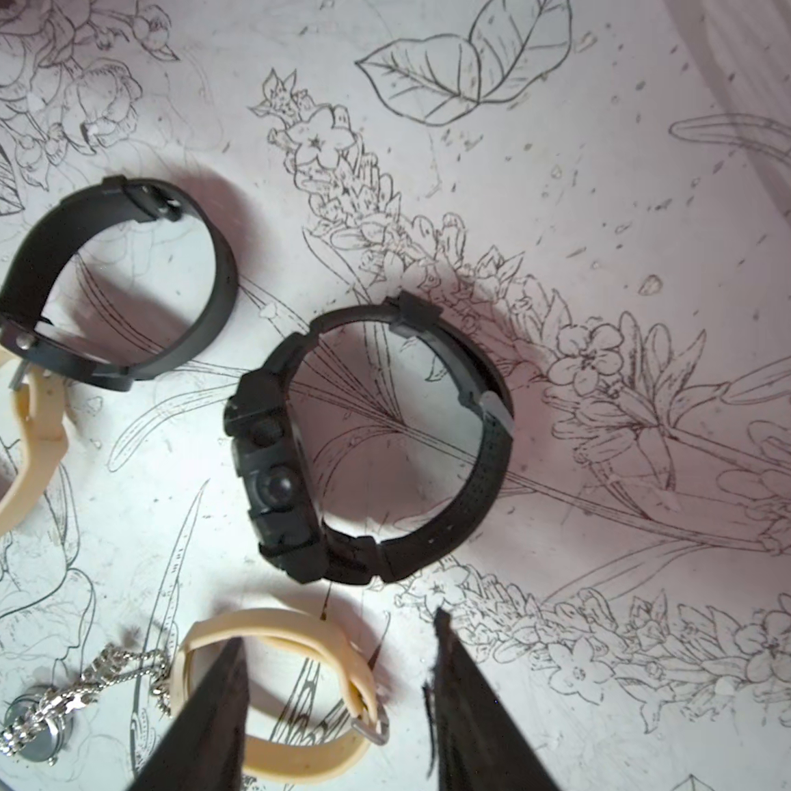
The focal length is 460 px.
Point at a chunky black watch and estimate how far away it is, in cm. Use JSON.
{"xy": [303, 545], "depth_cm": 11.7}
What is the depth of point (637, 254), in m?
0.14
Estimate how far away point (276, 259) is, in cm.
15.9
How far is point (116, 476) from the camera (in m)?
0.18
